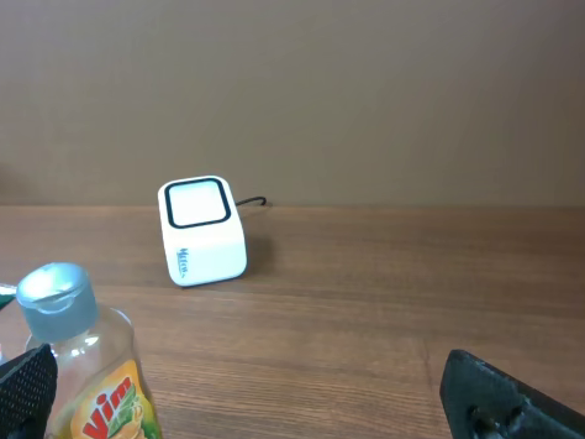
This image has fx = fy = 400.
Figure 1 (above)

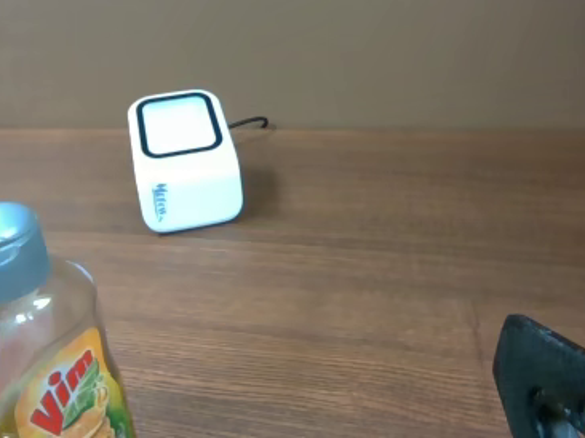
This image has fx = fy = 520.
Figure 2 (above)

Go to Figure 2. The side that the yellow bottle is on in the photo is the left.
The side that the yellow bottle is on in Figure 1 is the left.
